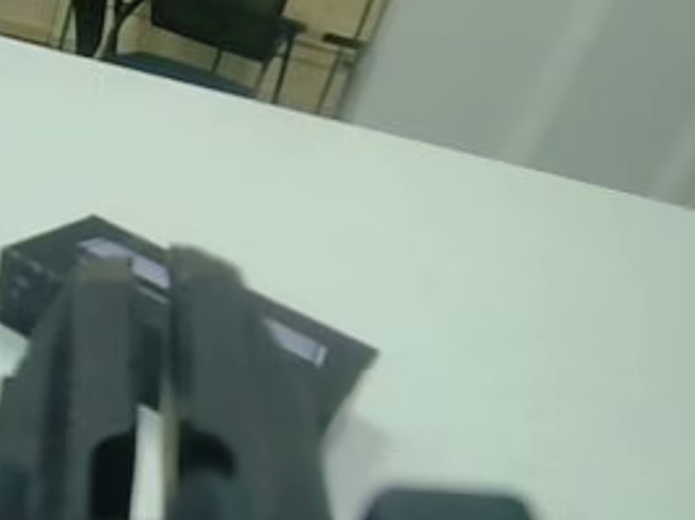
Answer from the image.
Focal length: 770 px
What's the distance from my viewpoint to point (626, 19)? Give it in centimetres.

Depth: 272.1 cm.

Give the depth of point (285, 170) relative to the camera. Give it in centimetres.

Close to 50.6 cm.

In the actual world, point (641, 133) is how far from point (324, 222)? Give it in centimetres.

Straight line: 264.4 cm.

